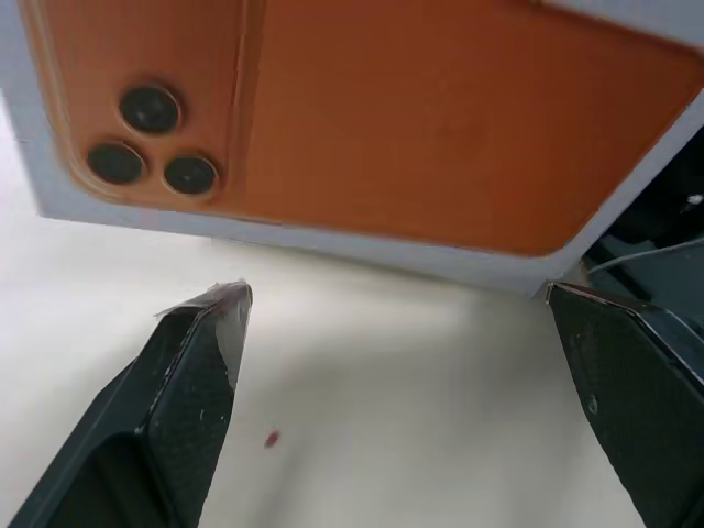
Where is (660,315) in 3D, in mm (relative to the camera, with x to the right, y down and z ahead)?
(52, 8, 72)

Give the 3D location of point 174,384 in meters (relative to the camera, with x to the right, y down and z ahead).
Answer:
(-0.026, 0.017, 0.062)

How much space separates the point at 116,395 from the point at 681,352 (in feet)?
0.271

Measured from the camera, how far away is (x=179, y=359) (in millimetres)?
65

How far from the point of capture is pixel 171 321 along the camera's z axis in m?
0.072

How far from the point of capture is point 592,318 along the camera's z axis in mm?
84

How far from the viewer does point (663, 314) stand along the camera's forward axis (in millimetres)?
72

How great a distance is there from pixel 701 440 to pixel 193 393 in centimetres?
7.3

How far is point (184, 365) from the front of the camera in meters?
0.065

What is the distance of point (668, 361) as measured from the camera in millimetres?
64

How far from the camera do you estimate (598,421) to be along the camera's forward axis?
0.270 feet

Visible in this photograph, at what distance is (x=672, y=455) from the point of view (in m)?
0.063

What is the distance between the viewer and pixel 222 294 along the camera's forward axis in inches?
3.42

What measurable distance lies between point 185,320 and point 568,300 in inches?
3.07

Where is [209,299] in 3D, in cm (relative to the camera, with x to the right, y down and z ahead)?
(-2.7, 0.6, 8.1)
